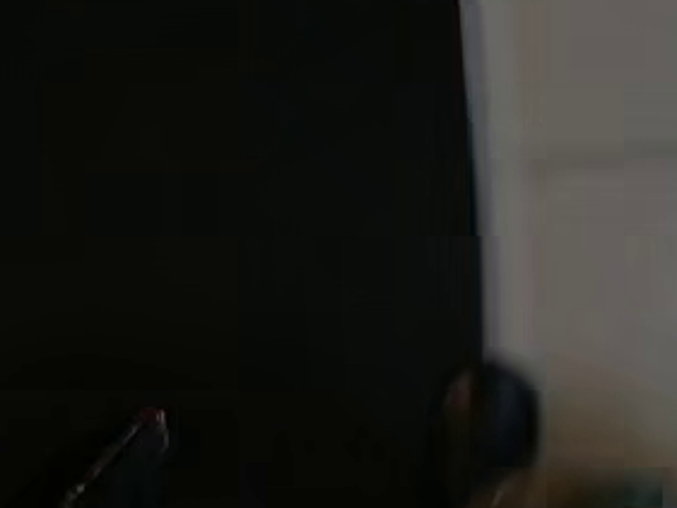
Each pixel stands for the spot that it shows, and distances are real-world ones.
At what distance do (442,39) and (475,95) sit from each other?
4.1cm

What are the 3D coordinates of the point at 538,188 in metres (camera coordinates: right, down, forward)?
(0.130, -0.041, 0.624)

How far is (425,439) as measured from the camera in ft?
1.921

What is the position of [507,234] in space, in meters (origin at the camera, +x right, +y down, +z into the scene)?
(0.108, -0.012, 0.618)

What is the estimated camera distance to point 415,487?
22.85 inches

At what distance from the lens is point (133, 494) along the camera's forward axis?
0.098m

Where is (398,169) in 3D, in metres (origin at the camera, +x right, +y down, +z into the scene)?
(0.038, -0.051, 0.607)

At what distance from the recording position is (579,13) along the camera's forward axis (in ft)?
2.069

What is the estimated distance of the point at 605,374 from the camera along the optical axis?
615mm

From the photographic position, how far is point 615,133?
2.063 ft

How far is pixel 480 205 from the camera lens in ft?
2.023

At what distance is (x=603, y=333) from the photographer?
0.618 metres

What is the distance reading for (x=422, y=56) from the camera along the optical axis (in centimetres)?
61.6

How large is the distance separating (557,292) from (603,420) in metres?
0.088
